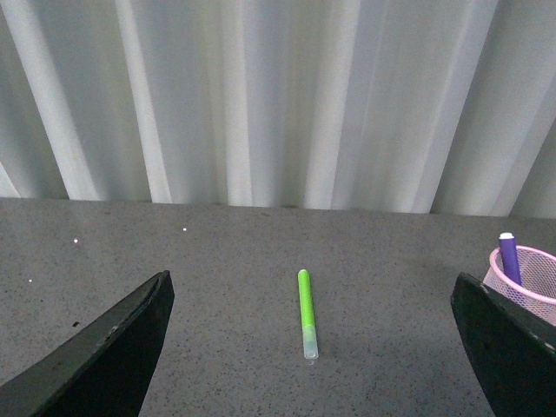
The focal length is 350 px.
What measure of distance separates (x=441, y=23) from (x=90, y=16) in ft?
1.675

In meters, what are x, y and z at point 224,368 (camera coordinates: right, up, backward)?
(-0.056, -0.164, -0.364)

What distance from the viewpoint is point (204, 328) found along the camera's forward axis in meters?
0.408

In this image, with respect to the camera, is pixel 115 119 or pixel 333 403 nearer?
pixel 333 403

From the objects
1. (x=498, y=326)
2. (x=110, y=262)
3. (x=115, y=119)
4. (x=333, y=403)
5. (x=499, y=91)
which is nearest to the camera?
(x=498, y=326)

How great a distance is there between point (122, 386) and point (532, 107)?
66.8cm

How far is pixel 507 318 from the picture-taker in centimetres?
7.8

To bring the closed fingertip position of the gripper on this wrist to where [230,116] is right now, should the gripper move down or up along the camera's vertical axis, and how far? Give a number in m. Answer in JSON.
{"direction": "up", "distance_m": 0.178}

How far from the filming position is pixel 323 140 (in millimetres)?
579

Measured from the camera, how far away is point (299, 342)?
39.6 cm

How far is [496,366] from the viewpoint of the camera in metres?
0.082

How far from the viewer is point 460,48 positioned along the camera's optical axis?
0.489m

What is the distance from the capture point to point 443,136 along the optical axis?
574 mm

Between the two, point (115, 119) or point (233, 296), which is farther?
point (115, 119)

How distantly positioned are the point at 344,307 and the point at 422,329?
97 millimetres

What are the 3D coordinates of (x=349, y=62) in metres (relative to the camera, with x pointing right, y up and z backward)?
(0.103, 0.218, -0.497)

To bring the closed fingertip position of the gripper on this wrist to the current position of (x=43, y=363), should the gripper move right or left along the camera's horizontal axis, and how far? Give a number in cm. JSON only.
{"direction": "left", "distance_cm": 5.3}

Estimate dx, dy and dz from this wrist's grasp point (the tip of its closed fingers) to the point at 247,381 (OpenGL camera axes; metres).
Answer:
(-0.040, -0.151, -0.251)

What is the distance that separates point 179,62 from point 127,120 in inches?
5.89

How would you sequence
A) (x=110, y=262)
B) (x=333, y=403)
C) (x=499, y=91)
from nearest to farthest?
(x=333, y=403), (x=110, y=262), (x=499, y=91)

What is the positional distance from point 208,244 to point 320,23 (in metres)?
0.373

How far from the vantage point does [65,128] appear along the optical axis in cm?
57.4

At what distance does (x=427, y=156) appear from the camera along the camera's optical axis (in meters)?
0.590

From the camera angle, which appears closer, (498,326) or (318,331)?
(498,326)

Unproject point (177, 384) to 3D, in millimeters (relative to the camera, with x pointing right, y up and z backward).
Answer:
(-101, -173, -348)

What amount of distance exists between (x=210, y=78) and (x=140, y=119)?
0.132 m

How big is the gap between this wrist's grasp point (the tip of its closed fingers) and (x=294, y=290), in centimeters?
37.7
